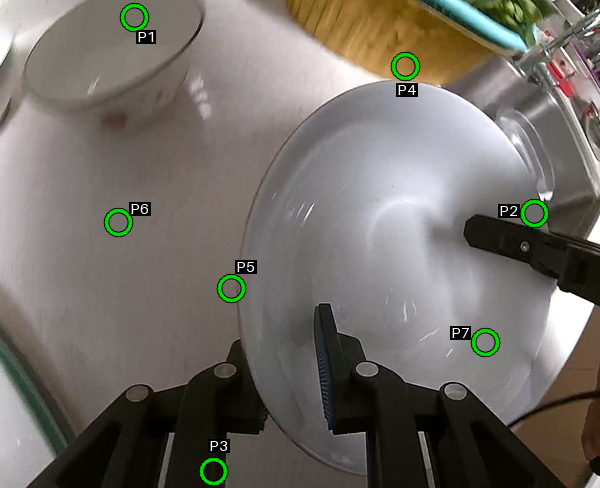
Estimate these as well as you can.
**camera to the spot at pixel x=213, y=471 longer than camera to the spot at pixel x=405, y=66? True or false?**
false

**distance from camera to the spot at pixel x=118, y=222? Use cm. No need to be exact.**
16 cm

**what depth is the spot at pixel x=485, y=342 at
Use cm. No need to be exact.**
13 cm

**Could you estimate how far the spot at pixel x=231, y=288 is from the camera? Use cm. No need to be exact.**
17 cm

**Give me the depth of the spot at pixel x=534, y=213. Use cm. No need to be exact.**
12 cm

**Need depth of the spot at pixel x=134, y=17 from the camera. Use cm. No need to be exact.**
18 cm

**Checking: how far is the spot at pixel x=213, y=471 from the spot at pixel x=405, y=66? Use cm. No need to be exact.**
28 cm

